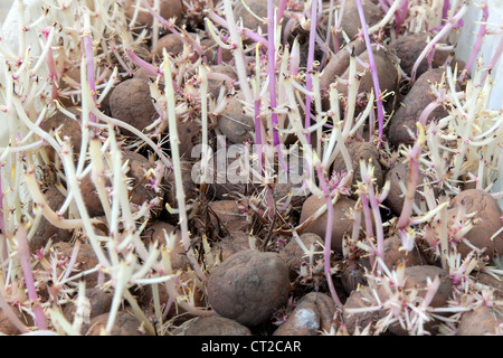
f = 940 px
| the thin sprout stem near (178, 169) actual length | 172 millimetres. |
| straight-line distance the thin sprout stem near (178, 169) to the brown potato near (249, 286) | 103 millimetres. |
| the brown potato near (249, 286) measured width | 55 millimetres. |
